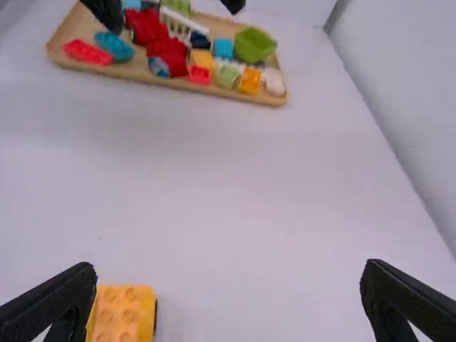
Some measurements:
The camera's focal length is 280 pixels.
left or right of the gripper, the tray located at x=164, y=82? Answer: left
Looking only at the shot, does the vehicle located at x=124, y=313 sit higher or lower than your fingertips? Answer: Lower
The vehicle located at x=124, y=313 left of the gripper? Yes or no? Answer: Yes
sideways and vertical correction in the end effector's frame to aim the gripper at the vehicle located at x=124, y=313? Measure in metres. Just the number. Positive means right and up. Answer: [-0.08, -0.11]
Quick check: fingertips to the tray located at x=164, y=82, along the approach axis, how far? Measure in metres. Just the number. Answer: 0.37
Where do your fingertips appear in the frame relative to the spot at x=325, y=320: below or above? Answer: Above
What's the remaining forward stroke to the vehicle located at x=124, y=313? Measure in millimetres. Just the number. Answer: 72
